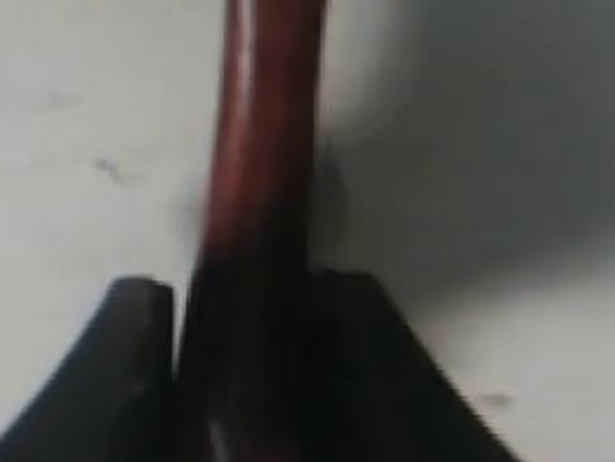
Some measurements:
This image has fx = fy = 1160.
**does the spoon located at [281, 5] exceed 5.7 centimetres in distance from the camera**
Yes

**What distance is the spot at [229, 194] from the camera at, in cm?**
Roughly 10.4 centimetres from the viewpoint.

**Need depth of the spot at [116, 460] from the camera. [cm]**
Roughly 8.5 centimetres from the viewpoint.

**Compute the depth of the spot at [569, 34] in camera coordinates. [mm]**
Estimated at 110 millimetres.

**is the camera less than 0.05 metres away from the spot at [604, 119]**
No

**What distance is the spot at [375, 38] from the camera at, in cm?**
11.1 centimetres or so.

